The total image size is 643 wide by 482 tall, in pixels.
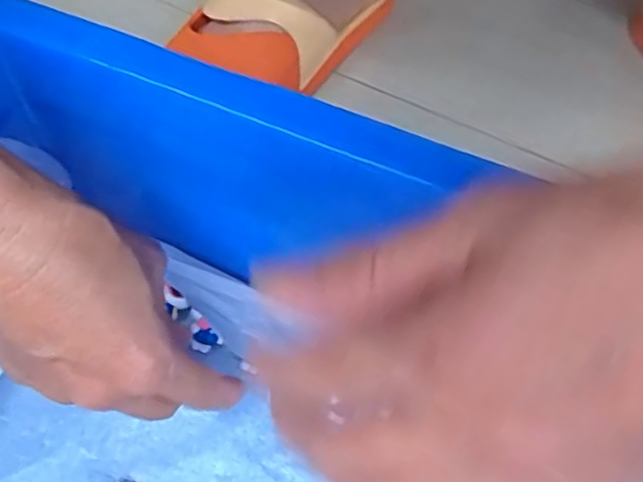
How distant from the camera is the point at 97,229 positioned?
0.20 meters

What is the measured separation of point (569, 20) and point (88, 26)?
0.39 m

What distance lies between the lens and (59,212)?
0.619 feet

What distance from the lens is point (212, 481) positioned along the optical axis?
28.2cm

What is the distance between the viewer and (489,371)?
123mm

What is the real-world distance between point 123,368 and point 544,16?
448 millimetres

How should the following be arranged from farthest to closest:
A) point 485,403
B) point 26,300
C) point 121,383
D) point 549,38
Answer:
point 549,38 > point 121,383 > point 26,300 > point 485,403

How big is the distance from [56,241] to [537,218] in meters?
0.14

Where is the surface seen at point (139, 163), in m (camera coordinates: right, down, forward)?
(-0.090, -0.038, 0.302)

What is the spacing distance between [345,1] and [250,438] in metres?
0.29

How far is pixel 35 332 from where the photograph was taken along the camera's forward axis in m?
0.19

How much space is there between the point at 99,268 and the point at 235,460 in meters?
0.14

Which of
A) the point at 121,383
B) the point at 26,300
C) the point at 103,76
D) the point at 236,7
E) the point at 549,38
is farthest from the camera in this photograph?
the point at 549,38

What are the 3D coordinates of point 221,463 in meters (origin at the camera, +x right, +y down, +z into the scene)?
(-0.048, 0.107, 0.285)

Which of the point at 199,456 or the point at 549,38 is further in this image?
the point at 549,38

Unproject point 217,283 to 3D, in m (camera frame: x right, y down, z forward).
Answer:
(-0.048, 0.020, 0.279)

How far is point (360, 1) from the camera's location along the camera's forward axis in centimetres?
43.8

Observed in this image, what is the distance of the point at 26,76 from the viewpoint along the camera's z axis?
26.5 cm

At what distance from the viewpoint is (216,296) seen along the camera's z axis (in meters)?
0.28

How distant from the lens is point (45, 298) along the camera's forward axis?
7.35 inches

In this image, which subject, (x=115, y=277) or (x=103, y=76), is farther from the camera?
(x=103, y=76)

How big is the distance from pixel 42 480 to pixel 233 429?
0.312ft

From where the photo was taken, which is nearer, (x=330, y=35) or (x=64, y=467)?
(x=64, y=467)
